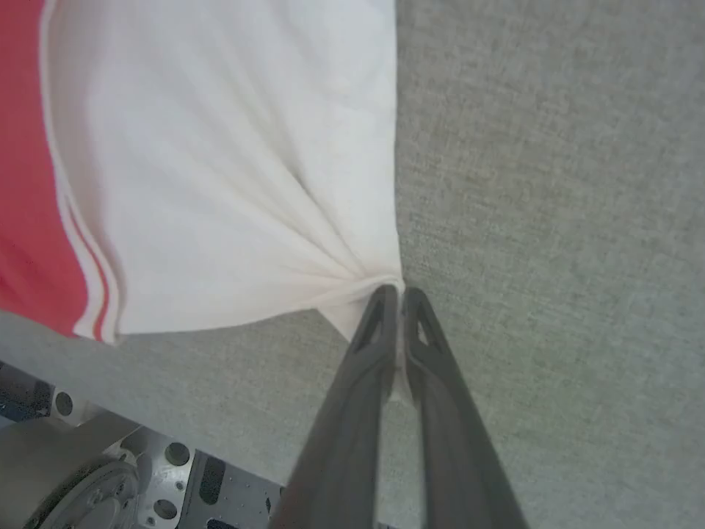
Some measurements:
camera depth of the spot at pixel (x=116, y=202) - 11 cm.
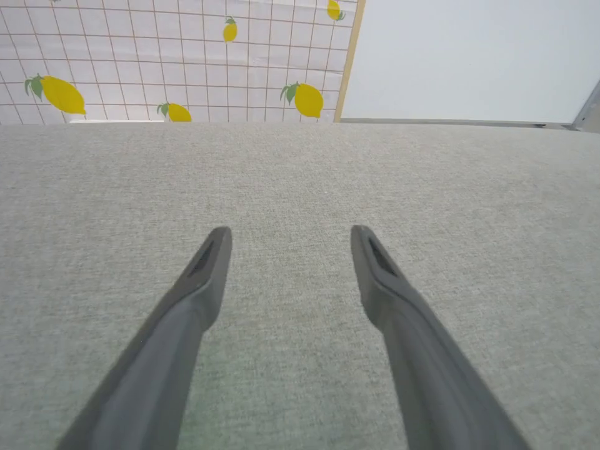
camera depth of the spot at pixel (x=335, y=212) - 19 cm.
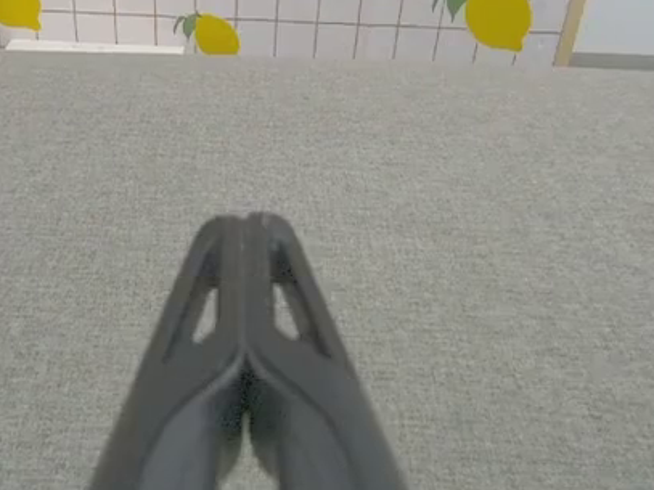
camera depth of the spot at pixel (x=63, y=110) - 36 cm.
